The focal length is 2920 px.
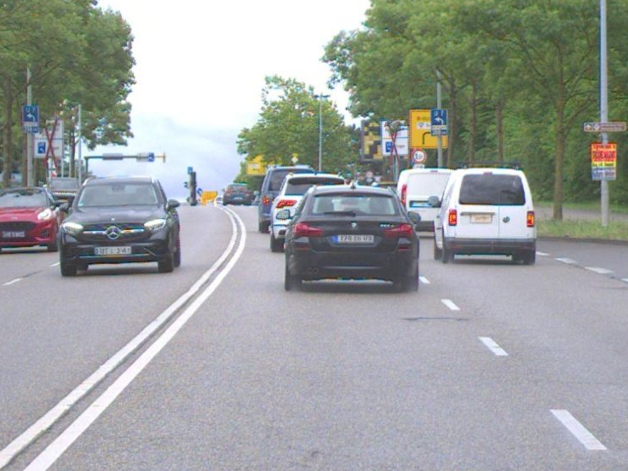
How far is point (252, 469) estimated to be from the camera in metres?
15.8

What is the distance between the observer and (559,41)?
72.5 metres

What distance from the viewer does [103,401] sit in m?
20.7

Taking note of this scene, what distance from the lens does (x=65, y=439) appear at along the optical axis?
57.1 ft

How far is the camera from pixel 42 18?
7569 cm

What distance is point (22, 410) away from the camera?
19.8 meters

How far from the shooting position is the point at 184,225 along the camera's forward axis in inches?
1947

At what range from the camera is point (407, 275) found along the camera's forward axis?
1532 inches
